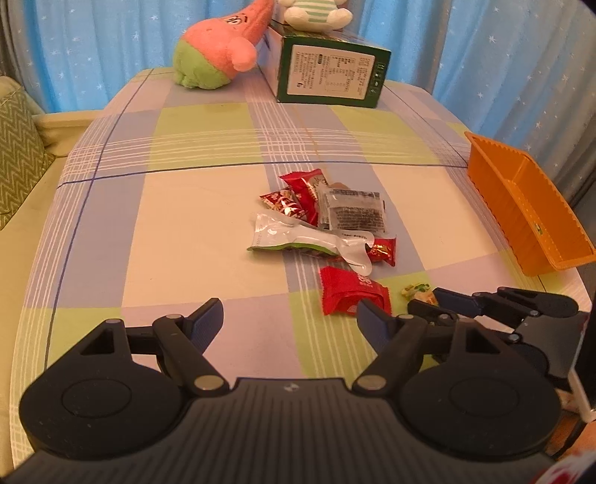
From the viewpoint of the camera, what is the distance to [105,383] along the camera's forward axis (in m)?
0.051

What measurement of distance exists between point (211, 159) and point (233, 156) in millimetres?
30

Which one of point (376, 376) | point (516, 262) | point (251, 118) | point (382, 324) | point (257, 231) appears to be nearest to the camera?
point (376, 376)

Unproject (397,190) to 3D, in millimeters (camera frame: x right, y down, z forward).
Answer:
(143, -59, 348)

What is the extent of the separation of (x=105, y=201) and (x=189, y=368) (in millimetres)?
287

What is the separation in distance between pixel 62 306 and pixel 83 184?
17.0 cm

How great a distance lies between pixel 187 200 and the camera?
0.941 ft

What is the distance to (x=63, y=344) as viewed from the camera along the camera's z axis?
167mm

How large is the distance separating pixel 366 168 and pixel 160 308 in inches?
11.98

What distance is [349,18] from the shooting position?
35.8 cm

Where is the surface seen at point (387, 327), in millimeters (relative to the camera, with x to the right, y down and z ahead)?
(39, 36, 101)

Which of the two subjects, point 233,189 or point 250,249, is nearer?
point 250,249

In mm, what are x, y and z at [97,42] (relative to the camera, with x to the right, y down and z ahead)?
(-695, -697, 634)

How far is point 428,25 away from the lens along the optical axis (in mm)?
548

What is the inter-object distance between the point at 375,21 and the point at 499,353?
90.4cm

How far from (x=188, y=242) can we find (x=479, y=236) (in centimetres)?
36.2

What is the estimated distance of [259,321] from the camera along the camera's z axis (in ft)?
0.715

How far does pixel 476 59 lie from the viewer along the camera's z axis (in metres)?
0.615

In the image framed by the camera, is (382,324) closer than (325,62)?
Yes

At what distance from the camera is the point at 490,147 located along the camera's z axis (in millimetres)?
388

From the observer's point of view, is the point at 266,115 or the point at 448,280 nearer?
the point at 448,280

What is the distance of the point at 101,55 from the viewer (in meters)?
0.683

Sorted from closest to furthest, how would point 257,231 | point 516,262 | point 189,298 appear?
point 189,298 < point 257,231 < point 516,262
